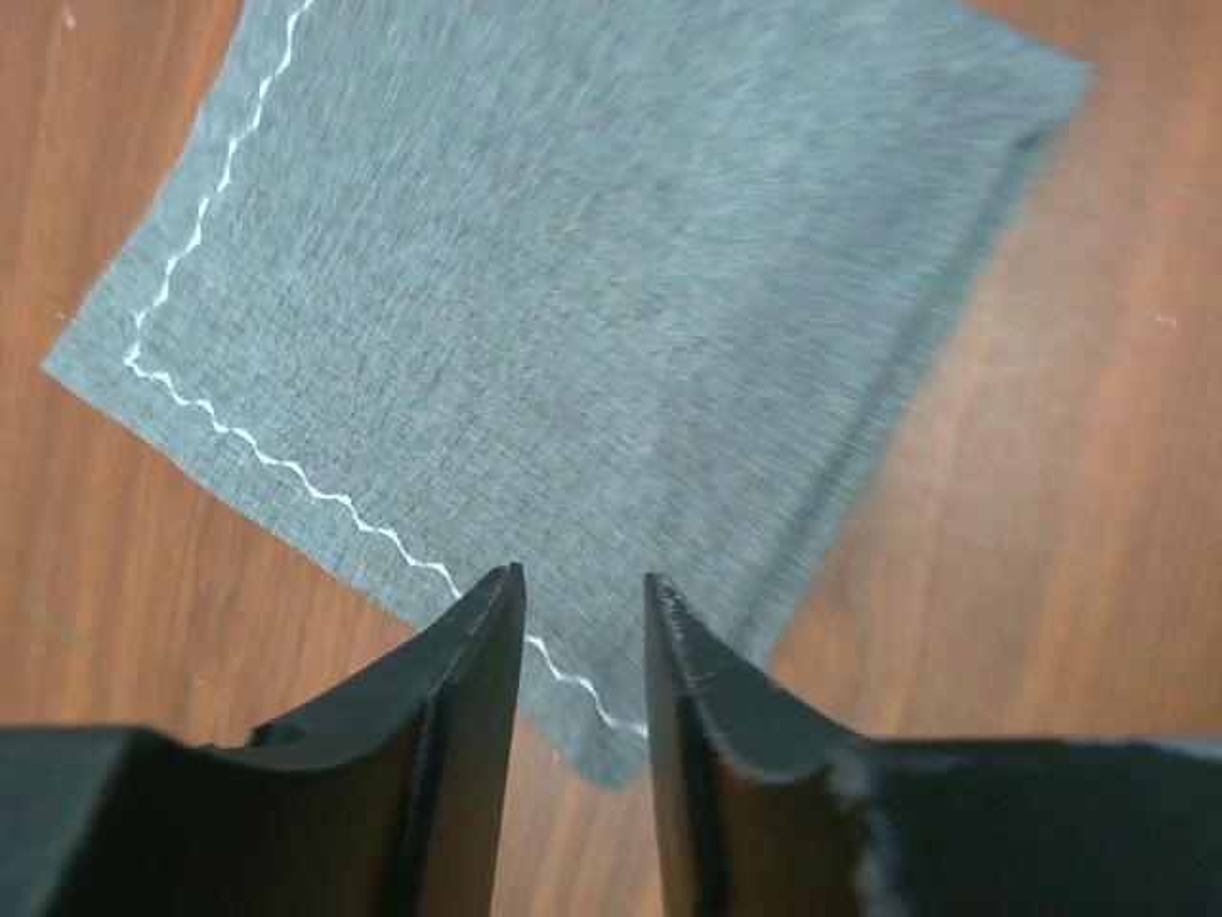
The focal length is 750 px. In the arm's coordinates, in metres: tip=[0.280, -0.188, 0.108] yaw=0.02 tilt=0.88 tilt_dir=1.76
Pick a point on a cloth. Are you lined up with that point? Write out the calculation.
Cloth: at (579, 291)
Going straight down, the gripper lands at: (651, 547)
Error right in the picture ≈ -0.023 m
Error up in the picture ≈ 0.082 m
Picture right, in the arm's axes = (cos(yaw), sin(yaw)) = (cos(0.02), sin(0.02)) = (1.000, 0.020)
Picture up, in the arm's axes = (-sin(yaw), cos(yaw)) = (-0.020, 1.000)
Move = error right × picture right + error up × picture up = -0.023 × (1.000, 0.020) + 0.082 × (-0.020, 1.000) = (-0.025, 0.082) m
Target = tip + move = (0.280, -0.188) + (-0.025, 0.082) = (0.255, -0.106) m
Distance to move = √((-0.025)² + 0.082²) = 0.086 m
Lined up (within 0.02 m)? 0.086 ≥ 0.02, so no
